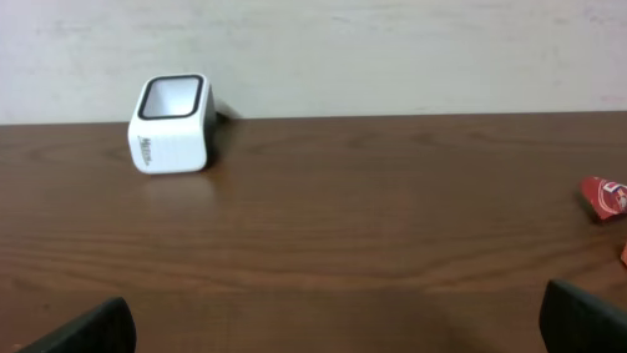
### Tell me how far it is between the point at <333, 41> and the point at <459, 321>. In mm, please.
roughly 405 millimeters

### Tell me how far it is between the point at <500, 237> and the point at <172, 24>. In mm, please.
roughly 495 millimeters

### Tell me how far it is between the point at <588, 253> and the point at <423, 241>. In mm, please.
roughly 139 millimeters

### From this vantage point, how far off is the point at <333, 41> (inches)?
22.0 inches.

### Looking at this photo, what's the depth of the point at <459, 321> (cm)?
Roughly 28.7 centimeters from the viewpoint.

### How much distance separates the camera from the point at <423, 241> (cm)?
Approximately 36.4 centimeters.

